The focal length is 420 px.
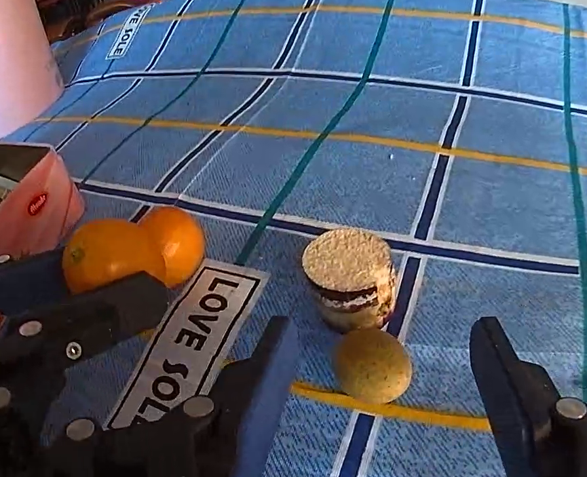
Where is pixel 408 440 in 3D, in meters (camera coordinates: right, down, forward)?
(0.036, 0.068, 0.124)

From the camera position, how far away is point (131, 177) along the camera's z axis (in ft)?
0.860

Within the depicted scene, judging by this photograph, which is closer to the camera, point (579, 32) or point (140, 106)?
point (579, 32)

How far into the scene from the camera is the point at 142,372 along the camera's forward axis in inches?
6.37

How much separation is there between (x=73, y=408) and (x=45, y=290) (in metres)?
0.054

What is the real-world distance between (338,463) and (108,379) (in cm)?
10.2

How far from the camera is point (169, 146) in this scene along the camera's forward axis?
0.282 metres

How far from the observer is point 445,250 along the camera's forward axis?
178 mm

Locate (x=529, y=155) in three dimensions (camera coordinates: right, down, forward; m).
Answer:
(0.137, -0.049, 0.213)

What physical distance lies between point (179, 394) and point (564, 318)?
15.5cm

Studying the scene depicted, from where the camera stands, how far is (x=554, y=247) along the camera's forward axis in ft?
0.539

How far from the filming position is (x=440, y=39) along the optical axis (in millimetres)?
292

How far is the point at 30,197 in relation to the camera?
206 mm

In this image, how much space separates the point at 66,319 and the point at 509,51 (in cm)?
32.8

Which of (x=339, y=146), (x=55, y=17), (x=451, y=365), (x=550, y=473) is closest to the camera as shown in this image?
(x=550, y=473)

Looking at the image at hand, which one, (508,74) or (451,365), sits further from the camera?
(508,74)

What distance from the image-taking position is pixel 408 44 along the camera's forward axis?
0.985 feet

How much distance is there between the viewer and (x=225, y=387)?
0.287 ft

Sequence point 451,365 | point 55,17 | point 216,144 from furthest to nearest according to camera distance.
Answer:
point 55,17 → point 216,144 → point 451,365

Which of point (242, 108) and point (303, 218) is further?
point (242, 108)

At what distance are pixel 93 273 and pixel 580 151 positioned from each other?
260mm

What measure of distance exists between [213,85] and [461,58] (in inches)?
8.17

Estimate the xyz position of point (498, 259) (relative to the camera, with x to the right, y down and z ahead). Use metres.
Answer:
(0.089, 0.010, 0.168)
